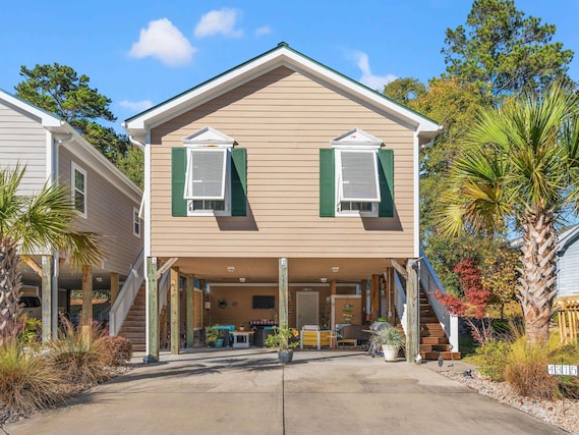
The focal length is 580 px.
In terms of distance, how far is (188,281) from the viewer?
19315mm

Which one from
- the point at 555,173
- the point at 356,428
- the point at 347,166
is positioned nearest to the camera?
the point at 356,428

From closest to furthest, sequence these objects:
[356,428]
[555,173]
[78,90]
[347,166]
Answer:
[356,428], [555,173], [347,166], [78,90]

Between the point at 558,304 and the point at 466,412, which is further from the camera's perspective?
the point at 558,304

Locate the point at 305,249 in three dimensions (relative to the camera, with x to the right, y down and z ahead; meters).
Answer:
(0.40, 0.78, 14.33)

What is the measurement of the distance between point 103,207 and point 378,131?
9176 millimetres

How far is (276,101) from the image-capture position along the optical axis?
1459 centimetres

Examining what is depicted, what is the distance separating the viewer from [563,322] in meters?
12.1

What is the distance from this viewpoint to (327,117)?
47.9 ft

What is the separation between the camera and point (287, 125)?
47.6ft

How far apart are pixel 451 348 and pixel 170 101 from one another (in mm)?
9572

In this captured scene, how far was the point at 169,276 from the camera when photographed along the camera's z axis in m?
19.4

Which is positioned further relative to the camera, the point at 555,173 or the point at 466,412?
the point at 555,173

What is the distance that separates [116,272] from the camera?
1969cm

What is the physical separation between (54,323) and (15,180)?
220 inches

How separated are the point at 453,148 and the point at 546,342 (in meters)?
17.2

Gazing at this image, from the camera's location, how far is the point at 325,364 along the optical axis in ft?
45.5

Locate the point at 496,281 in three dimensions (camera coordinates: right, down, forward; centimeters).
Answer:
(669, 208, 1867)

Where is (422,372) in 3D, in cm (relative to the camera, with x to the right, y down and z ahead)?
(290, 337, 1254)

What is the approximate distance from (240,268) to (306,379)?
7105 millimetres

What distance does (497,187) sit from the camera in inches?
459

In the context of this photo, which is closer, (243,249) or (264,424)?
(264,424)

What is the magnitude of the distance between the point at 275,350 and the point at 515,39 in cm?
2576
